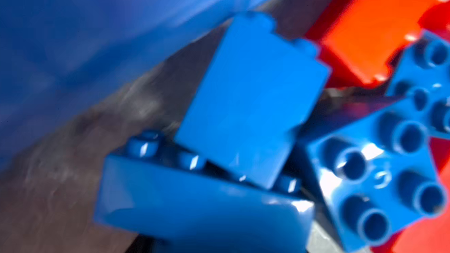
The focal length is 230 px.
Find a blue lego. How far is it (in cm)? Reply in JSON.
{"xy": [262, 85], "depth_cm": 6.5}
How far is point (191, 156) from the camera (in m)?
0.067
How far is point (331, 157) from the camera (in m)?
0.060
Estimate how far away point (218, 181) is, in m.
0.066
